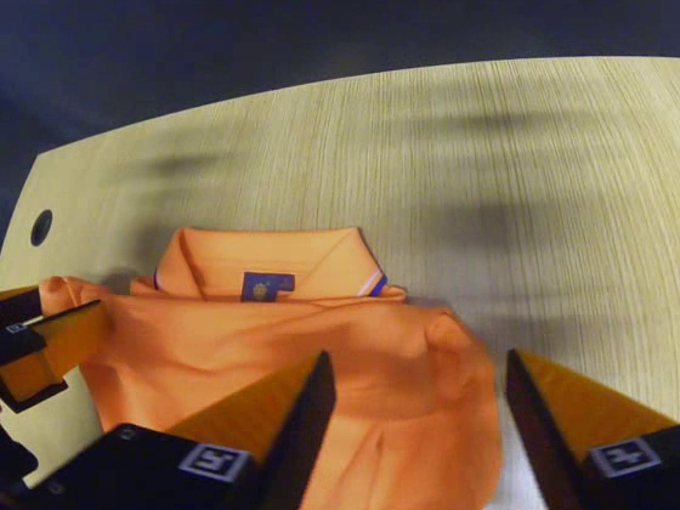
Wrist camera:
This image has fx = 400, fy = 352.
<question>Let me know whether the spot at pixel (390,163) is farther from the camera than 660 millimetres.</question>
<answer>No.</answer>
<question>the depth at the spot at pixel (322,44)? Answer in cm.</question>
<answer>26.9 centimetres.</answer>
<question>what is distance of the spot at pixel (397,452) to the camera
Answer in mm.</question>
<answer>192 millimetres.</answer>
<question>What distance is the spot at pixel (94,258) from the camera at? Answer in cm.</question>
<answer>34.5 centimetres.</answer>
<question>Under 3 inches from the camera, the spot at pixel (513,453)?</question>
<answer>No.</answer>
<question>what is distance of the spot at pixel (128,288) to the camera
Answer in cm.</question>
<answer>31.3 centimetres.</answer>
